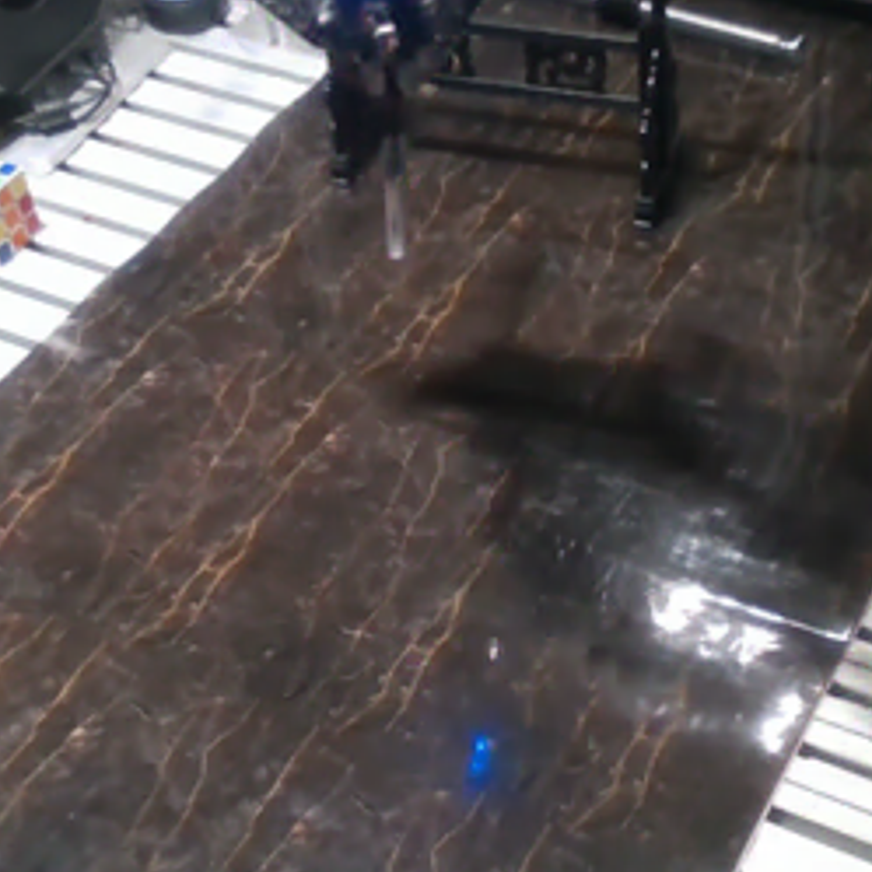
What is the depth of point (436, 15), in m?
0.886
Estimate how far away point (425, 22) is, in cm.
88.7
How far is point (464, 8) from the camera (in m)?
0.862
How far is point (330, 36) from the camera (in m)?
0.886
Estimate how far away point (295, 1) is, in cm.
86.5
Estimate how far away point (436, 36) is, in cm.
88.4
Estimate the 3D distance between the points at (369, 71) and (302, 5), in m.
0.058
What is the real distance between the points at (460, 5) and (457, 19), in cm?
1.1
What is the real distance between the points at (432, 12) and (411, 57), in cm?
2.9
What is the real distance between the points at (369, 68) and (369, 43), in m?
0.015
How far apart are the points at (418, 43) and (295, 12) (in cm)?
6.8
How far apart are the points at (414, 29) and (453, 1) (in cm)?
3.0
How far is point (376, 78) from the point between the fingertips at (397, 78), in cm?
2.0
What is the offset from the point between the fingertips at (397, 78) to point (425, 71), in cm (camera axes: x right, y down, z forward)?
1.8, 0.1, -1.6
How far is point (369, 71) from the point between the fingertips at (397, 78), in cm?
2.6
